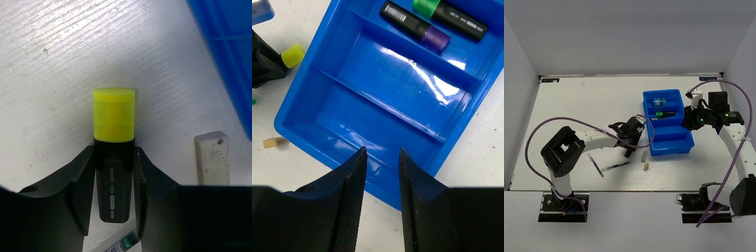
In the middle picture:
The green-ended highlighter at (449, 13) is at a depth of 0.270 m.
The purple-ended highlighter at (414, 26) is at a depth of 0.278 m.
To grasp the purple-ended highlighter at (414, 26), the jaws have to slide right.
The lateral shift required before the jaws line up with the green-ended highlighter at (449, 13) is 0.082 m right.
